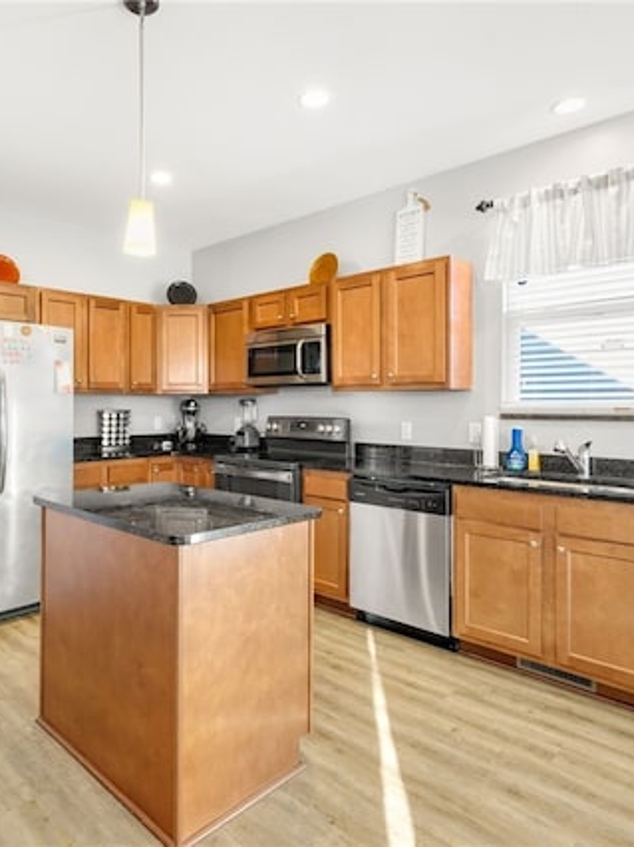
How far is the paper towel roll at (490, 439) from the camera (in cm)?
357.8
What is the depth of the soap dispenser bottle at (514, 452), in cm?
346.1
